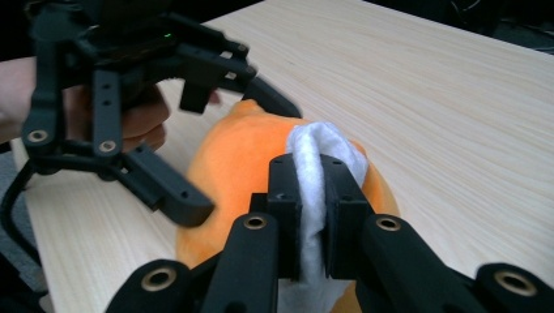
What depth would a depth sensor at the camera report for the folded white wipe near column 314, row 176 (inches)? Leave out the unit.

3.5

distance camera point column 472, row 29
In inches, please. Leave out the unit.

58.6

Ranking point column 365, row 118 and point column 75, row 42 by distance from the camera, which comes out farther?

point column 365, row 118

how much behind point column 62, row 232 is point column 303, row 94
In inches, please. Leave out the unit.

4.5

